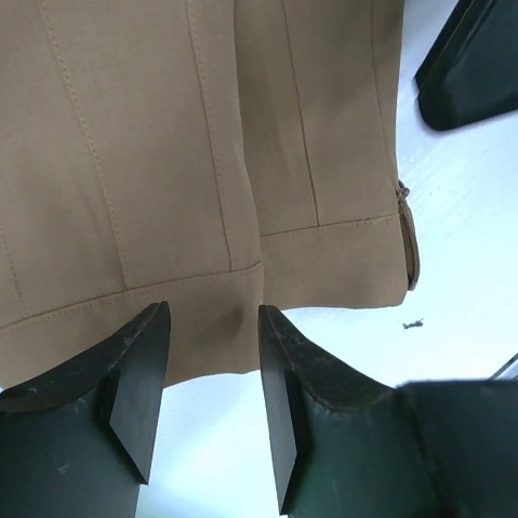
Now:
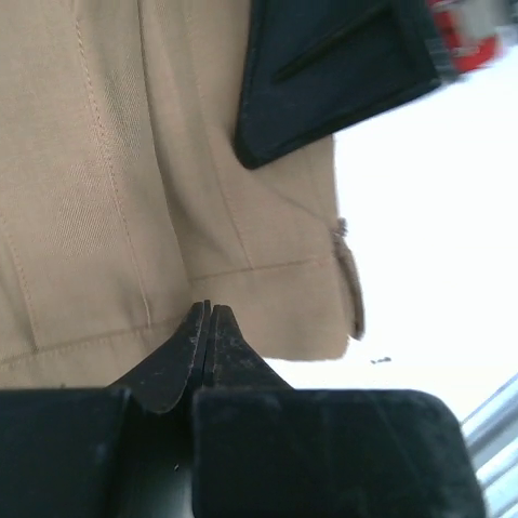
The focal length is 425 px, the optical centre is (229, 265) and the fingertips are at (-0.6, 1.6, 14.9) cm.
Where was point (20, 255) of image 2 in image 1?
[112, 196]
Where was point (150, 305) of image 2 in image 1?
[233, 253]
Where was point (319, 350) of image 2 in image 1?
[383, 298]
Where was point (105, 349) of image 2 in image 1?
[189, 290]
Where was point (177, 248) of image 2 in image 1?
[253, 204]
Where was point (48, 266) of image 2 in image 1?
[138, 208]
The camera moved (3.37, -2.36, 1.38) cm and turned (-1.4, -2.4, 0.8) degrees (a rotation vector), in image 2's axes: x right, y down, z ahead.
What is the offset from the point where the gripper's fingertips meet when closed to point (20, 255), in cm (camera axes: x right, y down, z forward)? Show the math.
In image 1: (112, 196)
Lens distortion: small
Corrected for the turn = (112, 196) rotated by (1.4, 2.4, -0.8) degrees = (129, 188)
Disparity in x = 129 − 20 = 109 px
Pixels from centre = 129 − 229 = -100 px
Depth = (focal length × move right − pixels from centre × move ahead) ÷ disparity = (425 × 3.37 − (-100) × 1.38) ÷ 109 = (1432.25 − (-138)) ÷ 109 = 1570.25 ÷ 109 = 14.4 cm
Right of the camera = (x − centre x) × depth ÷ focal length = (20 − 229) × 14.4 ÷ 425 = -7.1 cm
Down from the camera = (y − centre y) × depth ÷ focal length = (255 − 265) × 14.4 ÷ 425 = -0.3 cm
Offset = (right, down, depth) − fingertips = (-7.1, -0.3, 14.4) − (-0.6, 1.6, 14.9) = (-6.5, -1.9, -0.5) cm
Between the fingers? no
